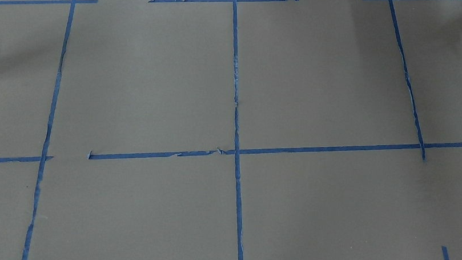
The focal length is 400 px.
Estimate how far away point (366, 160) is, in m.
0.840
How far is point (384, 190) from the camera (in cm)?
81.4
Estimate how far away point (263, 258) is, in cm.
75.1
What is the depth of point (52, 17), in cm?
95.6
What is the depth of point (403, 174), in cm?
83.2
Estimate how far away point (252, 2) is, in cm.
99.6
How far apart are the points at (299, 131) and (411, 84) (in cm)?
29.3
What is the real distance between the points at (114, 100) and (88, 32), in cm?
19.4
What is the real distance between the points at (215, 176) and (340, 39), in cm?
44.6
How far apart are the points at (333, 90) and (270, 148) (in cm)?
20.4
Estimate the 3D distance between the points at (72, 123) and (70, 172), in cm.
10.6
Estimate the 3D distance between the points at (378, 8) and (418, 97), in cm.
25.7
